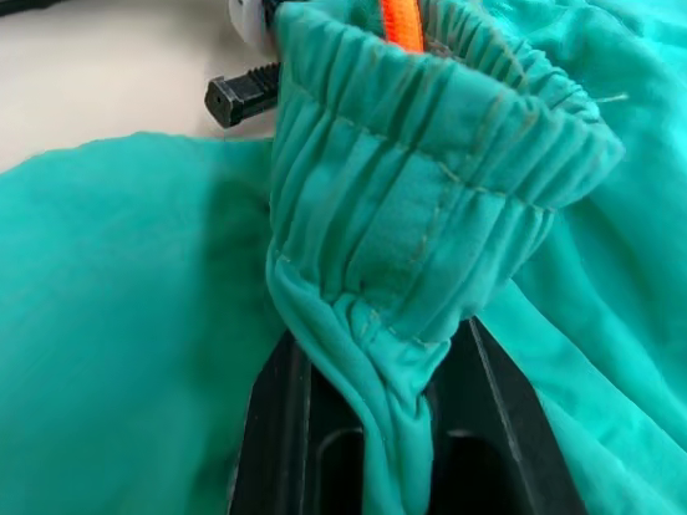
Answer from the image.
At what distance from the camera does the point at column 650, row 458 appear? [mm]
90 millimetres.

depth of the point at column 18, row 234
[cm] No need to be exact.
11 centimetres from the camera.

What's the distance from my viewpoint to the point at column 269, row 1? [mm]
About 159 millimetres.

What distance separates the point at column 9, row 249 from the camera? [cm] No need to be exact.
About 11 centimetres from the camera.

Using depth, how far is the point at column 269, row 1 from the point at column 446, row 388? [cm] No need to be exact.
I get 15 centimetres.

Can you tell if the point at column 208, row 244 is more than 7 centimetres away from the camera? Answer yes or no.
Yes.

